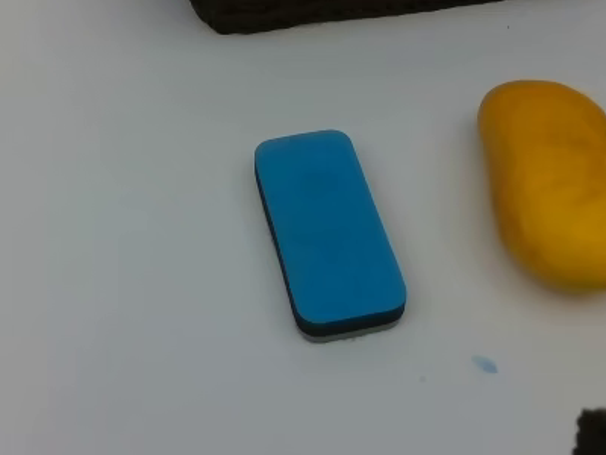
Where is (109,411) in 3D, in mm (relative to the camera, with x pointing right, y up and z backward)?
(-81, -77, -384)

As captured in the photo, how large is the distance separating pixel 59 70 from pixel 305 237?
0.181 m

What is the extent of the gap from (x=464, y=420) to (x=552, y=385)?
1.62 inches

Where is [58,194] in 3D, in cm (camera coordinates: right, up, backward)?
(-12.1, 1.6, -44.9)

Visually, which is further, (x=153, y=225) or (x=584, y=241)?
(x=153, y=225)

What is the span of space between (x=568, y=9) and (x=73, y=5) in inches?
11.06

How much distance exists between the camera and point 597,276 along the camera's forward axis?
38.8 cm

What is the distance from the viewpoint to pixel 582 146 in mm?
408

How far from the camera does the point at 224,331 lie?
16.02 inches

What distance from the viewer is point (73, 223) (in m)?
0.439

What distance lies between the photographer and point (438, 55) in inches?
19.93

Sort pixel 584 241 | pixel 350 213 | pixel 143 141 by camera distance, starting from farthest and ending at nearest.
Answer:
pixel 143 141 > pixel 350 213 > pixel 584 241

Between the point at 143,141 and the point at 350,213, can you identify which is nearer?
the point at 350,213

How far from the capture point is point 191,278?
42.2cm

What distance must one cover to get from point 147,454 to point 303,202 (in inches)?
5.26

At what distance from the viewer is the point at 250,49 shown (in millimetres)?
508

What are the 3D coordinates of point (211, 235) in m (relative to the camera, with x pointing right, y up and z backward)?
(-0.044, -0.004, -0.436)

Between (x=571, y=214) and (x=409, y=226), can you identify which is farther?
(x=409, y=226)

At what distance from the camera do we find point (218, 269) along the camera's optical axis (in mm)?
426

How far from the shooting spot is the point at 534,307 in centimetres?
41.7

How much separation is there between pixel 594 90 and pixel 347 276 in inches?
7.20

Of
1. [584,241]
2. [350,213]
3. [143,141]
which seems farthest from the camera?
[143,141]

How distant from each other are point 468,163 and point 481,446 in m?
0.147
